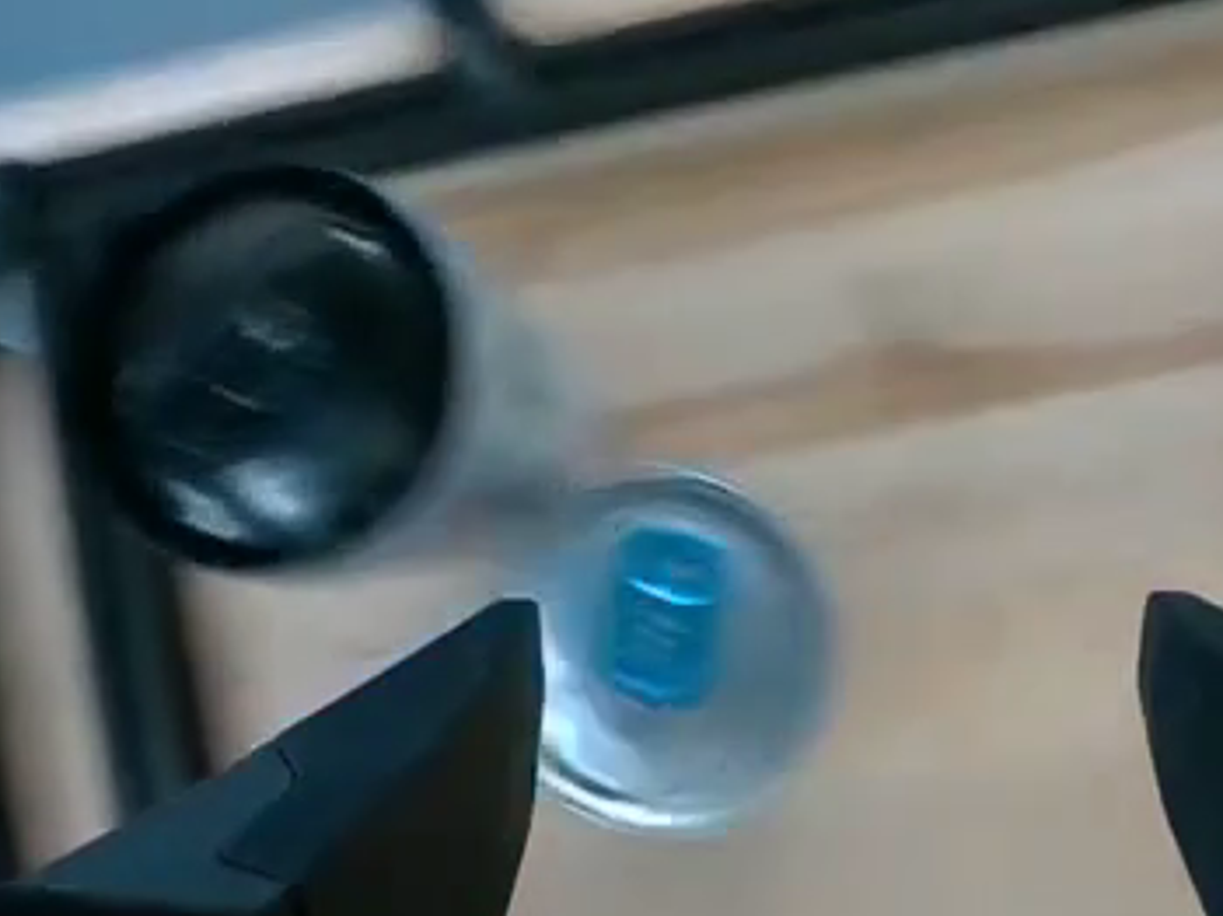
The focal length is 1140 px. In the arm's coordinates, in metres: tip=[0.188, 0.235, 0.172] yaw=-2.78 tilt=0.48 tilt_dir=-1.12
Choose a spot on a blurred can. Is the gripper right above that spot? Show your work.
Blurred can: pixel (669, 645)
Spot straight below the gripper: (811, 630)
Offset right in the picture ≈ -0.024 m
Offset up in the picture ≈ -0.001 m
Picture right, in the arm's axes = (cos(yaw), sin(yaw)) = (cos(-2.78), sin(-2.78)) = (-0.935, -0.354)
Picture up, in the arm's axes = (-sin(yaw), cos(yaw)) = (0.354, -0.935)
Move = offset right × picture right + offset up × picture up = -0.024 × (-0.935, -0.354) + (-0.001) × (0.354, -0.935) = (0.022, 0.009) m
New position = tip + move = (0.188, 0.235) + (0.022, 0.009) = (0.210, 0.244) m
Length of the move = √(0.022² + 0.009²) = 0.024 m
Lined up (within 0.02 m)? 0.024 ≥ 0.02, so no
